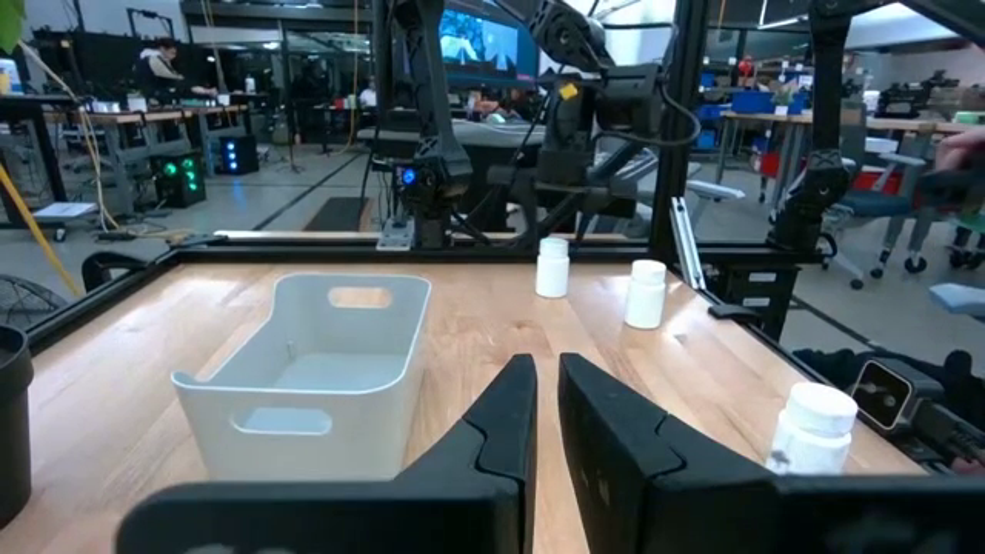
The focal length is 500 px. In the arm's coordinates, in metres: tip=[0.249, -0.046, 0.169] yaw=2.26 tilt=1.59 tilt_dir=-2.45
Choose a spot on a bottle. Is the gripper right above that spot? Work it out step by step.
Bottle: at (811, 439)
Spot straight below the gripper: below the image
Offset right in the image ≈ 0.179 m
Offset up in the image ≈ 0.149 m
Image right, in the arm's axes = (cos(yaw), sin(yaw)) = (cos(2.26), sin(2.26)) = (-0.636, 0.772)
Image up, in the arm's axes = (-sin(yaw), cos(yaw)) = (-0.772, -0.636)
Move = offset right · image right + offset up · image up = 0.179 · (-0.636, 0.772) + 0.149 · (-0.772, -0.636) = (-0.229, 0.043) m
Target = tip + move = (0.249, -0.046) + (-0.229, 0.043) = (0.020, -0.003) m
Length of the move = √((-0.229)² + 0.043²) = 0.233 m
Lined up (within 0.02 m)? 0.233 ≥ 0.02, so no
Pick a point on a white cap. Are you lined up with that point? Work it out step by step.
White cap: at (822, 408)
Spot straight below the gripper: below the image
Offset right in the image ≈ 0.181 m
Offset up in the image ≈ 0.151 m
Image right, in the arm's axes = (cos(yaw), sin(yaw)) = (cos(2.26), sin(2.26)) = (-0.636, 0.772)
Image up, in the arm's axes = (-sin(yaw), cos(yaw)) = (-0.772, -0.636)
Move = offset right · image right + offset up · image up = 0.181 · (-0.636, 0.772) + 0.151 · (-0.772, -0.636) = (-0.232, 0.044) m
Target = tip + move = (0.249, -0.046) + (-0.232, 0.044) = (0.017, -0.002) m
Length of the move = √((-0.232)² + 0.044²) = 0.236 m
Lined up (within 0.02 m)? 0.236 ≥ 0.02, so no
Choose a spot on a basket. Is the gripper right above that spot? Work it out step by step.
Basket: at (336, 360)
Spot straight below the gripper: below the image
Offset right in the image ≈ -0.159 m
Offset up in the image ≈ 0.329 m
Image right, in the arm's axes = (cos(yaw), sin(yaw)) = (cos(2.26), sin(2.26)) = (-0.636, 0.772)
Image up, in the arm's axes = (-sin(yaw), cos(yaw)) = (-0.772, -0.636)
Move = offset right · image right + offset up · image up = -0.159 · (-0.636, 0.772) + 0.329 · (-0.772, -0.636) = (-0.153, -0.332) m
Target = tip + move = (0.249, -0.046) + (-0.153, -0.332) = (0.096, -0.378) m
Length of the move = √((-0.153)² + (-0.332)²) = 0.366 m
Lined up (within 0.02 m)? 0.366 ≥ 0.02, so no
